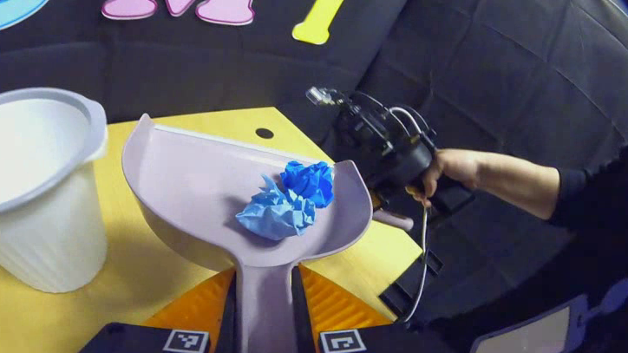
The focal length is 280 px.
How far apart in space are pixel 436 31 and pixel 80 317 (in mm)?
1287

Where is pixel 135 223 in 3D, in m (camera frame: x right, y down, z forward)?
(-0.309, 0.097, 0.408)

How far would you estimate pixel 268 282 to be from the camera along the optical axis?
0.392 feet

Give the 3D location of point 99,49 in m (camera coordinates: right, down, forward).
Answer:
(-0.427, -0.304, 0.387)

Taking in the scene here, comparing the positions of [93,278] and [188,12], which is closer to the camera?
[93,278]

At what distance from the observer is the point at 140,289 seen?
0.325m

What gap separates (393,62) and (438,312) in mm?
1388

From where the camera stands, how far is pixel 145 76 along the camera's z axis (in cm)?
52.6

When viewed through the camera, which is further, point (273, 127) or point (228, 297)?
point (273, 127)

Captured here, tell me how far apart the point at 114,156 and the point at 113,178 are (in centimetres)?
7.5

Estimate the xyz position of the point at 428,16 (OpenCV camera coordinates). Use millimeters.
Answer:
(460, -660, 810)

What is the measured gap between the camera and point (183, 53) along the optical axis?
54.8cm

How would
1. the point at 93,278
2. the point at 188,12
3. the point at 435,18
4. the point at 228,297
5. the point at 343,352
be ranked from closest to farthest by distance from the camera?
the point at 343,352 < the point at 228,297 < the point at 93,278 < the point at 188,12 < the point at 435,18

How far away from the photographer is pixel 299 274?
0.422 feet

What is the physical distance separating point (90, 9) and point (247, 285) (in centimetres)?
59.6

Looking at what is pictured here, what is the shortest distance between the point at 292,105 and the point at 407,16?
617mm

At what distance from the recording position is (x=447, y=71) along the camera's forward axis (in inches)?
34.17

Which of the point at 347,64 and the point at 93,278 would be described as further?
the point at 347,64

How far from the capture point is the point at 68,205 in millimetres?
195

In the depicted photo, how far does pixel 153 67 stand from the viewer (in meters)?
0.522

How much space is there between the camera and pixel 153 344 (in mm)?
60

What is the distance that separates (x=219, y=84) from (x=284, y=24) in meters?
0.270

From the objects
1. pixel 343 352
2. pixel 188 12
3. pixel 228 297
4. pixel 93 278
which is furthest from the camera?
pixel 188 12
